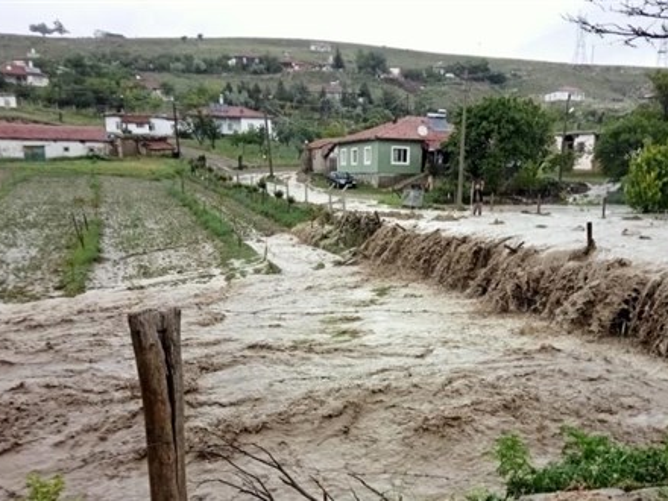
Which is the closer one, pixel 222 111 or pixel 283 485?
pixel 283 485

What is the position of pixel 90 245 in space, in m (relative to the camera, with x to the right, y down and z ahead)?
(-7.45, -0.16, 19.36)

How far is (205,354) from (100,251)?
416 inches

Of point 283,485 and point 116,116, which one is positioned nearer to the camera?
point 283,485

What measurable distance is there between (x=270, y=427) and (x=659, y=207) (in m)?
19.9

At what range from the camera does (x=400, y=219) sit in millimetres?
21040

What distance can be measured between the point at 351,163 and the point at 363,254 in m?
23.3

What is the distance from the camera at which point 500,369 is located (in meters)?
8.41

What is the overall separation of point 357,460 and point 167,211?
22.7 meters

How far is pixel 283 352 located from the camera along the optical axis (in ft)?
32.1

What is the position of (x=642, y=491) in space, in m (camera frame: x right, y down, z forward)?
(2.14, 1.67, 4.08)

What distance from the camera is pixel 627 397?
727cm

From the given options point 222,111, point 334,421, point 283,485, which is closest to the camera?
point 283,485

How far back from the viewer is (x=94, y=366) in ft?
31.0

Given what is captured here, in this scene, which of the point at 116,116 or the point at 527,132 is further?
the point at 116,116

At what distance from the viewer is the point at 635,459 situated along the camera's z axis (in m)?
4.58

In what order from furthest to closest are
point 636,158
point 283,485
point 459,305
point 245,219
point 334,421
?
point 245,219 → point 636,158 → point 459,305 → point 334,421 → point 283,485

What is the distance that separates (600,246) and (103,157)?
157 ft

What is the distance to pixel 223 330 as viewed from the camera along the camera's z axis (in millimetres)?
11188

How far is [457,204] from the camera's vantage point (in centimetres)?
2718

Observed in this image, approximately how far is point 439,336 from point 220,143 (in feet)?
193

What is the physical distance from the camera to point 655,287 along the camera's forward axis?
9.35m

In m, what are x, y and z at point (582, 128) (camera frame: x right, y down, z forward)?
(24.32, -11.98, 58.00)
